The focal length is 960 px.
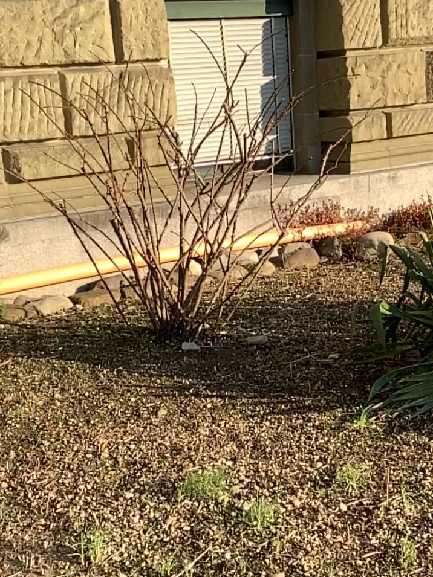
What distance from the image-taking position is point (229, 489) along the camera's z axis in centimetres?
341

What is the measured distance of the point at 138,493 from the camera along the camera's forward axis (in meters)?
3.41

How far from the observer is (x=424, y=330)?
4486mm

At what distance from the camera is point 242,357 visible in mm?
4817

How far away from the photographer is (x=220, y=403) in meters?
4.24
